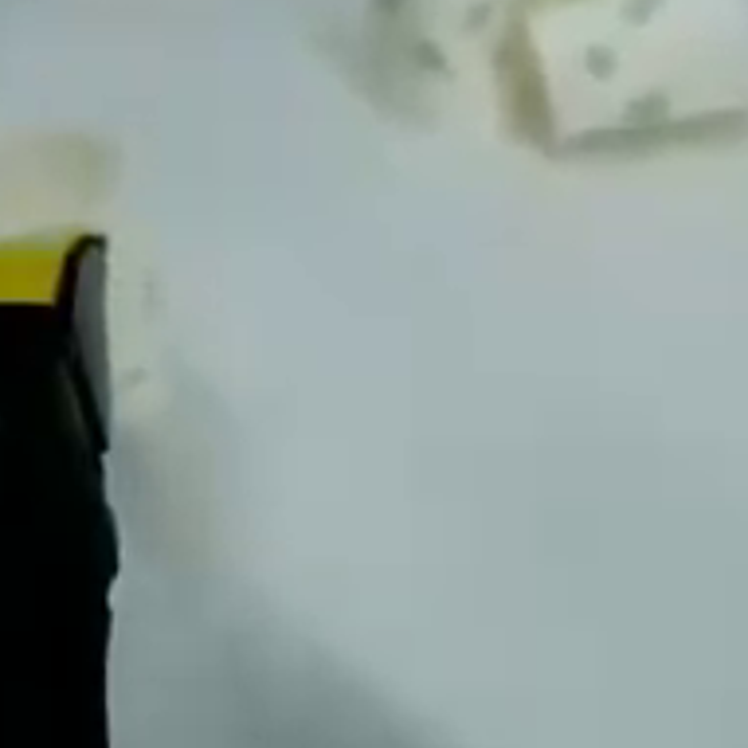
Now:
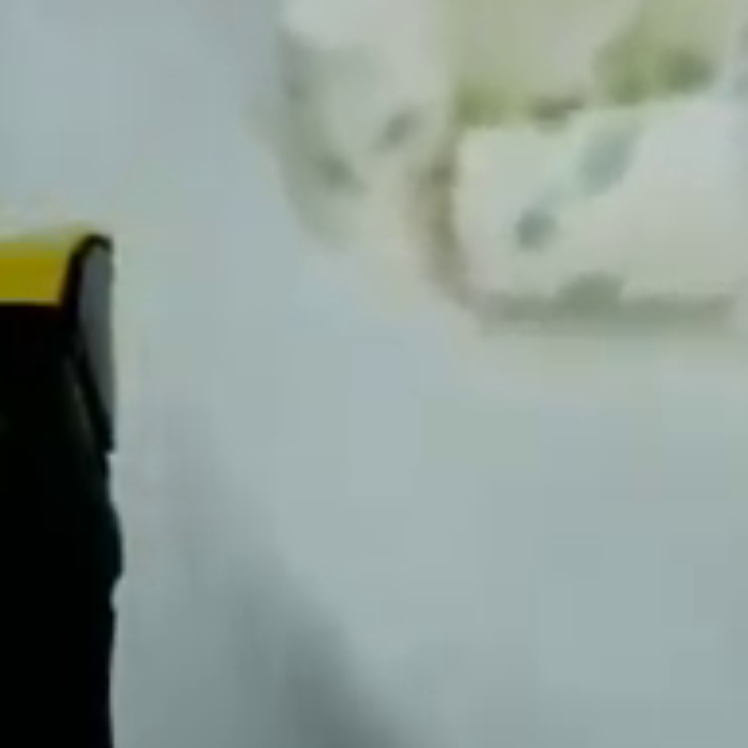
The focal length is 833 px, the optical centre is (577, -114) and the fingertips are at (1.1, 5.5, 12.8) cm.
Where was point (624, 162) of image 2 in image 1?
[656, 4]
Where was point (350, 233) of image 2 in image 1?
[441, 107]
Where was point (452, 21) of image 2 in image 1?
out of view
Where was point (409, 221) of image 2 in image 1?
[494, 86]
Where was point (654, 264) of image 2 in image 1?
[693, 81]
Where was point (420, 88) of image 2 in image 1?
out of view
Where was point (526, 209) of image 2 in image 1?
[591, 45]
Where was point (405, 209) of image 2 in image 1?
[491, 77]
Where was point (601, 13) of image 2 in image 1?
out of view
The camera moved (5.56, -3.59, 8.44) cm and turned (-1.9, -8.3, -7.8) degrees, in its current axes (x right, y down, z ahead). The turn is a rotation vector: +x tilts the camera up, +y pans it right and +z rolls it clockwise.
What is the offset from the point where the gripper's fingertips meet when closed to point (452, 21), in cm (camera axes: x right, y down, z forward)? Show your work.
Match in image 1: out of view, so can't triangulate
Depth ≈ 25.0 cm
Right of the camera = (x - centre x) · depth / focal length = (452 - 577) · 25.0 / 833 = -3.8 cm
Down from the camera = (y - centre y) · depth / focal length = (21 - (-114)) · 25.0 / 833 = 4.1 cm
Offset = (right, down, depth) - fingertips = (-3.8, 4.1, 25.0) - (1.1, 5.5, 12.8) = (-4.9, -1.4, 12.2) cm
Would closing now pinch that exact spot? no
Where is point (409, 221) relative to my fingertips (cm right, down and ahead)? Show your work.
Match in image 1: (494, 86)
Lens distortion: large, but it has little effect on this depth
With the camera's turn undone = (494, 86) rotated by (1.9, 8.3, 7.8) degrees = (591, 51)
Disparity in x = 591 - 409 = 182 px
Pixels from centre = 591 - 577 = 14 px
Depth = (focal length · move right - pixels from centre · move ahead) / disparity = (833 · 5.56 - 14 · 8.44) / 182 = (4631.48 - 118.16) / 182 = 4513.32 / 182 = 24.8 cm
Right of the camera ≈ -5.4 cm
Down from the camera ≈ 10.7 cm
Offset = (right, down, depth) - fingertips = (-5.4, 10.7, 24.8) - (1.1, 5.5, 12.8) = (-6.5, 5.2, 12.0) cm
Would closing now pinch that exact spot? no
